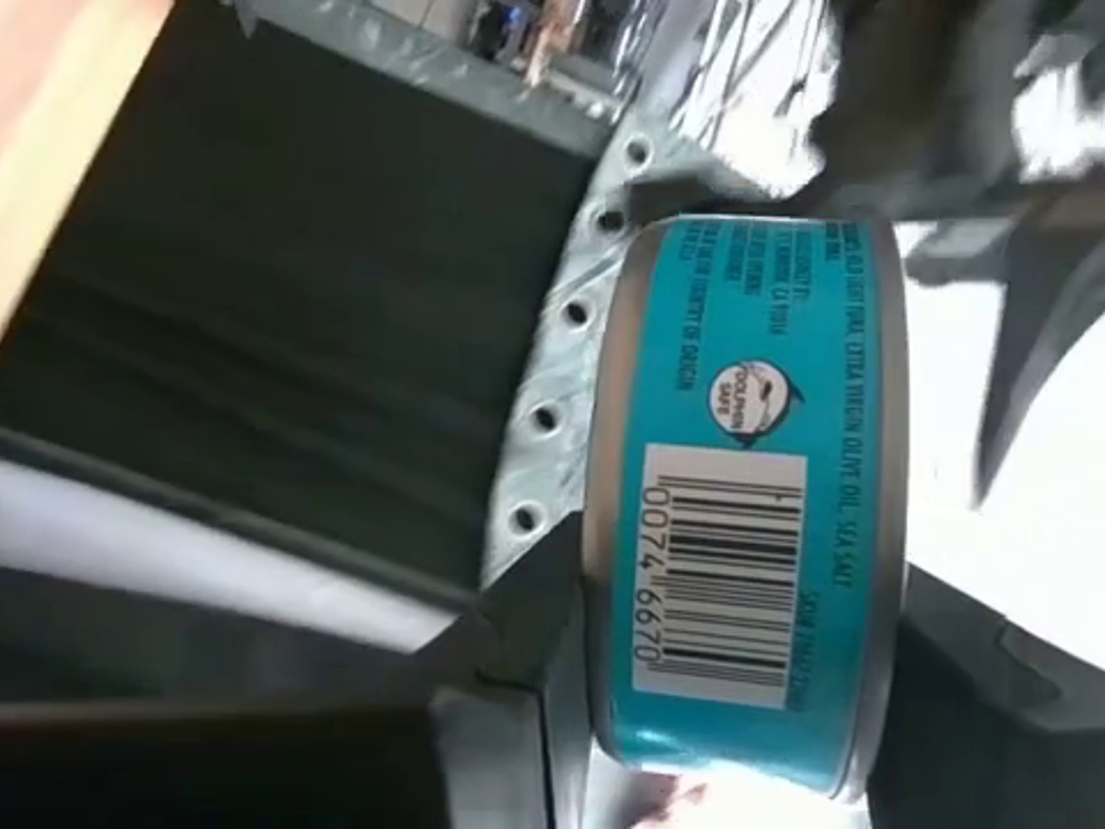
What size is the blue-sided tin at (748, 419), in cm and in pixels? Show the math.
Physical size ≈ 6.8 cm
Endpoints: (735, 768), (757, 220)
Apparent size = √((757 - 735)² + (768 - 220)²) = 548 px
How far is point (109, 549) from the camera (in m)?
0.934
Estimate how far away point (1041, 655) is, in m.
0.066
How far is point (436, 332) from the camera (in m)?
1.148
